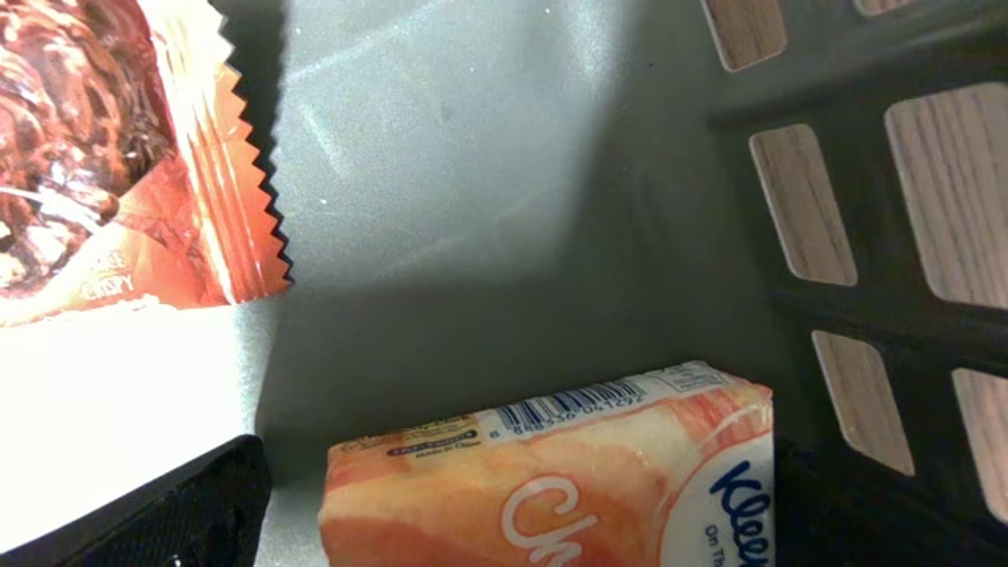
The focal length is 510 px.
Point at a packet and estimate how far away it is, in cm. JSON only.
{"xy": [610, 474], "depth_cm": 7.8}
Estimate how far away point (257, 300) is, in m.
0.09
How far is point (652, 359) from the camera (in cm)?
10.1
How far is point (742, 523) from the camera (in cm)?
8.1
